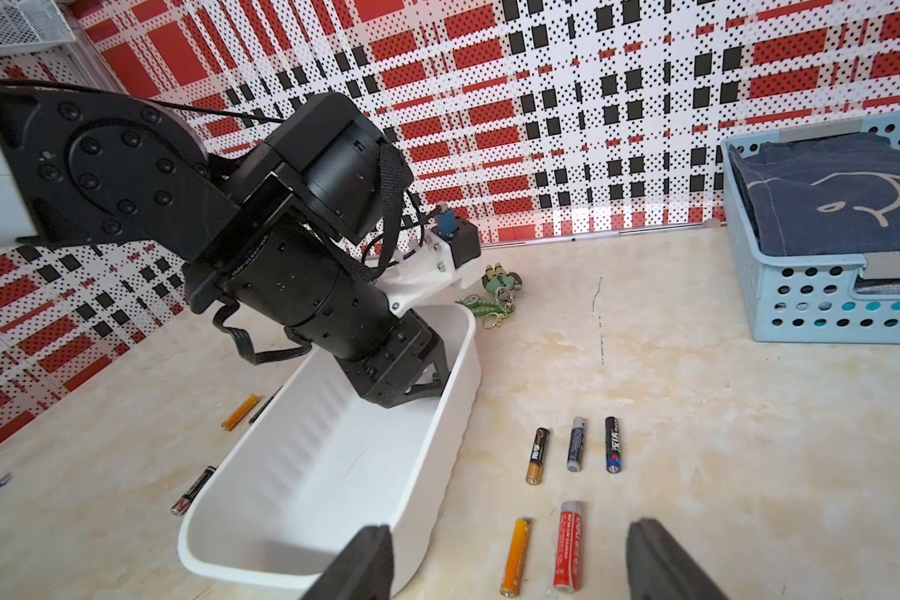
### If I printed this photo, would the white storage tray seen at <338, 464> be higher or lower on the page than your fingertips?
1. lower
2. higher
2

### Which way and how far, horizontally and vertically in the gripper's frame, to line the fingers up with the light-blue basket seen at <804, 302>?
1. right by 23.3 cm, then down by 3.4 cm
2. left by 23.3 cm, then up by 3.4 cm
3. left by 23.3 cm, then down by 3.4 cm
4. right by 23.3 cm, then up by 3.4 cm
1

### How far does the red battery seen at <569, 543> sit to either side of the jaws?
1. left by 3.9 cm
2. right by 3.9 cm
2

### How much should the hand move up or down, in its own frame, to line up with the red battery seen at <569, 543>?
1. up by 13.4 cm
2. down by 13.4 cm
2

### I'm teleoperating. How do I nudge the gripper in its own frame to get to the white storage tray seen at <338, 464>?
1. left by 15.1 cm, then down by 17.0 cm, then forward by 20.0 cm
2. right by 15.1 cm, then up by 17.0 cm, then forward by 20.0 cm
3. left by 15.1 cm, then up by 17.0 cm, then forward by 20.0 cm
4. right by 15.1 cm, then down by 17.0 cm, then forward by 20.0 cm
1

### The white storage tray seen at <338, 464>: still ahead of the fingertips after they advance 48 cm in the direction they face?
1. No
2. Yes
1

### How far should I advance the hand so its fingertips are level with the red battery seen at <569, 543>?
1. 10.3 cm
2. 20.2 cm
1

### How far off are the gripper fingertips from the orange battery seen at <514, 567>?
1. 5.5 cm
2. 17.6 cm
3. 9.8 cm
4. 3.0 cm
2

